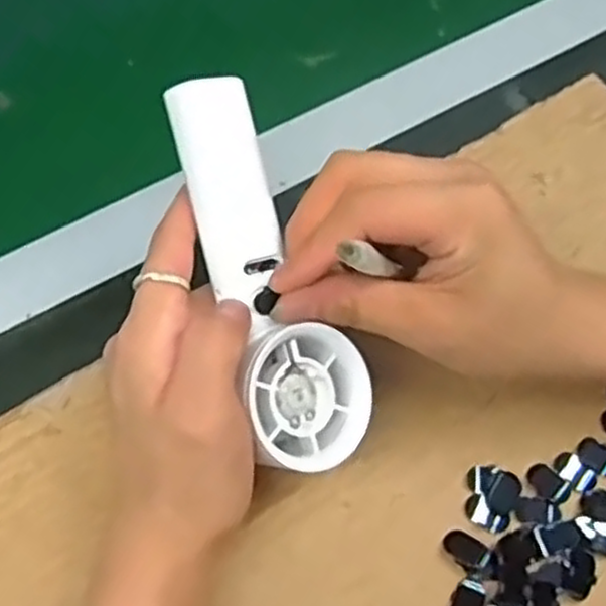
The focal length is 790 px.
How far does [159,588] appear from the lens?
28.5 centimetres

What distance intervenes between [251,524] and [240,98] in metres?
0.181

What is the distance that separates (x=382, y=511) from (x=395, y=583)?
0.030m

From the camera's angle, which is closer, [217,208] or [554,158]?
[217,208]

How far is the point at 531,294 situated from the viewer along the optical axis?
0.295 metres

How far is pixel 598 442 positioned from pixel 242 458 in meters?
0.180

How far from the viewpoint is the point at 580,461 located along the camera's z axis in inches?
14.20

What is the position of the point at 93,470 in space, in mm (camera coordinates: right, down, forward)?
(-92, 73, 344)

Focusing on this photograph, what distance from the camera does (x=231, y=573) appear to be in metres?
0.334

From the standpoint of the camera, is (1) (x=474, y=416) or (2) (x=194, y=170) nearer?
(2) (x=194, y=170)

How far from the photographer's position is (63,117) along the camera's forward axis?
1.403 feet

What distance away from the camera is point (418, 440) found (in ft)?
1.198

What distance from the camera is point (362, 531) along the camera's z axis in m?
0.345

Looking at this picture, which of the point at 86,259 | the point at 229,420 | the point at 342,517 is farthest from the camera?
the point at 86,259

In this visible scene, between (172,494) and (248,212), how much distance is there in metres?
0.115

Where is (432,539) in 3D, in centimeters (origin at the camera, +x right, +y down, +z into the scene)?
(5.6, 10.3, 34.4)

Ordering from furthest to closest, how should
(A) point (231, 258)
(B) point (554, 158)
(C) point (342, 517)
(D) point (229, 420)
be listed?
1. (B) point (554, 158)
2. (C) point (342, 517)
3. (A) point (231, 258)
4. (D) point (229, 420)

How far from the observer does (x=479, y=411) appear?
370 millimetres

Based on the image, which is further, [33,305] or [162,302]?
[33,305]

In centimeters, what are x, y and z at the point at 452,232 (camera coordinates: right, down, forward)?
(5.3, -2.5, 27.8)

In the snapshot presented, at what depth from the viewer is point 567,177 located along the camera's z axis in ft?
1.379

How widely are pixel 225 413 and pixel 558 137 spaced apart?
0.260m

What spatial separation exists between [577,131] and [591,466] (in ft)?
0.601
